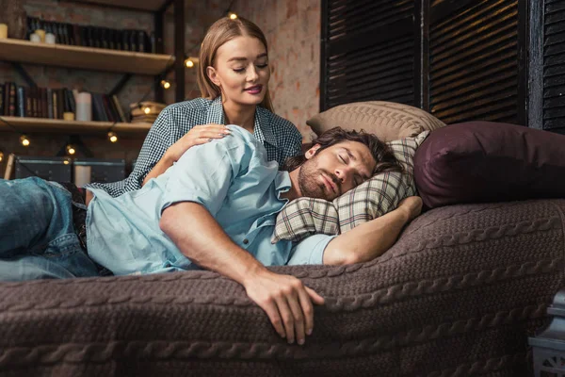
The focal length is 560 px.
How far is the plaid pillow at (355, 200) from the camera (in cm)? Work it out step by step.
Opposite edges: (275, 226), (429, 132)
Actual span ≈ 45.5 cm
Span in pixels = √((429 - 275)² + (226 - 132)²) = 180 px
Distance from the camera = focal length × actual span / span in pixels = 560 × 45.5 / 180 = 141.6 cm
